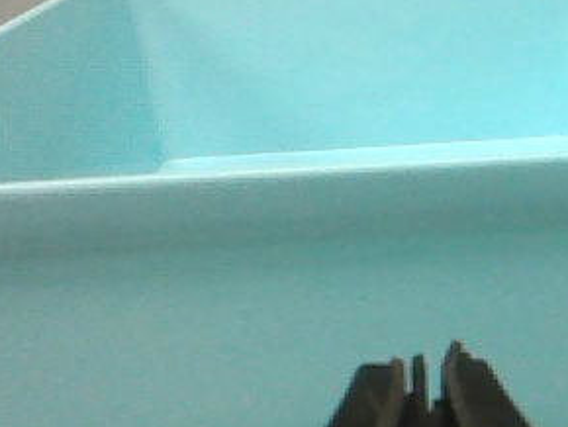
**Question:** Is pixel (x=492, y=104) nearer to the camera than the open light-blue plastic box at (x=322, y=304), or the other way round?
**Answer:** The open light-blue plastic box at (x=322, y=304)

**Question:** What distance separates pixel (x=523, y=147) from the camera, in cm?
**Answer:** Approximately 47.1 cm

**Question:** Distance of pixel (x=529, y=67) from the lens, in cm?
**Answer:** Approximately 46.7 cm

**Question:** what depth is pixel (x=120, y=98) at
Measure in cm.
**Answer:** Approximately 44.2 cm

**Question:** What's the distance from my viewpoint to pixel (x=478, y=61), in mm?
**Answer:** Approximately 469 mm

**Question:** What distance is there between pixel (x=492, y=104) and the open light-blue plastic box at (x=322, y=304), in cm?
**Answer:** Approximately 31.2 cm

